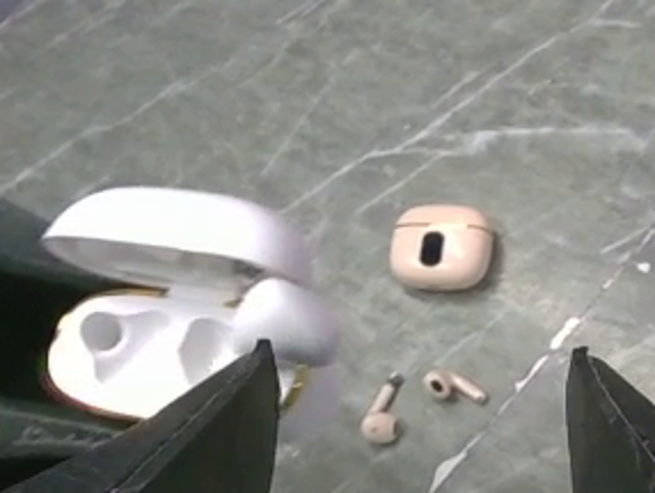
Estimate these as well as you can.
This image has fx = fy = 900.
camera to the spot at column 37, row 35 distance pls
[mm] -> about 702 mm
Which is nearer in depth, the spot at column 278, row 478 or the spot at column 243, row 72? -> the spot at column 278, row 478
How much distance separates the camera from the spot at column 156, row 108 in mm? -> about 617 mm
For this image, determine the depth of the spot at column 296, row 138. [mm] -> about 558 mm
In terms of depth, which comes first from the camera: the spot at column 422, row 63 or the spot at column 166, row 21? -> the spot at column 422, row 63
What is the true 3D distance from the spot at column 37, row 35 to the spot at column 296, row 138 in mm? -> about 258 mm
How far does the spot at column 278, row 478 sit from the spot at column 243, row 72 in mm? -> about 266 mm
